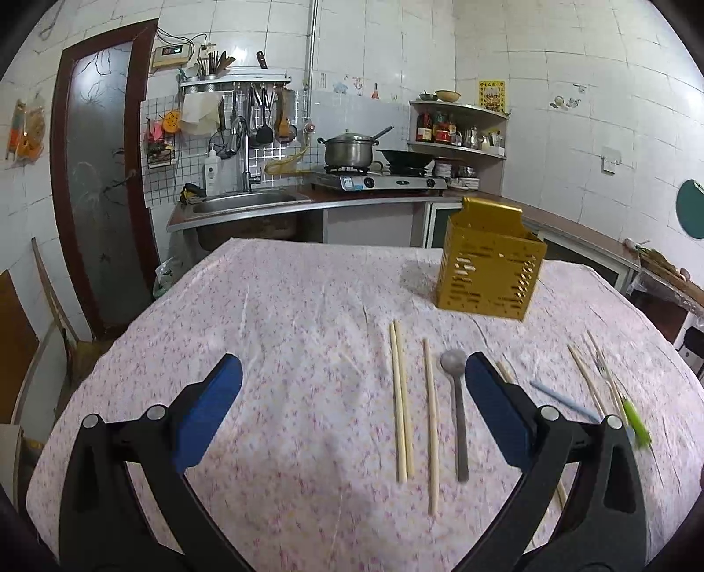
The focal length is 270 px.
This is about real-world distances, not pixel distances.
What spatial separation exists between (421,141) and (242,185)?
51.67 inches

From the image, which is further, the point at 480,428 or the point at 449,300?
the point at 449,300

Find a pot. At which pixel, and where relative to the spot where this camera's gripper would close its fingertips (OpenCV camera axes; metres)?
(352,149), offset (0.003, -0.681, 1.096)

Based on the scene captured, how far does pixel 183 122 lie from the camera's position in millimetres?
948

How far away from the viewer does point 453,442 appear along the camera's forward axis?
0.20m

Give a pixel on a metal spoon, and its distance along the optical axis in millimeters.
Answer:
[457, 409], 238 millimeters

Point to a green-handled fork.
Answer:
[621,396]

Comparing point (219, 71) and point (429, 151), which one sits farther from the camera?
point (429, 151)

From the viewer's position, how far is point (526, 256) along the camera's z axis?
0.34 meters

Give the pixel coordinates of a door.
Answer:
(97,175)

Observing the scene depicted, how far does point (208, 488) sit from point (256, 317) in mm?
245

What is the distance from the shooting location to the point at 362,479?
0.570 ft

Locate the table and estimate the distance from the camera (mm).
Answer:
(286, 330), 339 mm

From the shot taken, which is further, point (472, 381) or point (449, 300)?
point (449, 300)

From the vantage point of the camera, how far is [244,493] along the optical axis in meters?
0.15

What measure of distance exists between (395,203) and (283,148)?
2.340 feet

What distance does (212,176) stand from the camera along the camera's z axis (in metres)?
1.21

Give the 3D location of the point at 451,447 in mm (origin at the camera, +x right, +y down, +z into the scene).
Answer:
(90, 150, 200)

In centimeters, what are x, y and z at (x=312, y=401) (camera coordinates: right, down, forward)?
(-3.8, 11.8, 24.5)

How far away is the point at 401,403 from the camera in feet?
0.81

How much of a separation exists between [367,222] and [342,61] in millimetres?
1125

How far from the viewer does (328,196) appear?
116.5 cm

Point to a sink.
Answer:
(247,203)
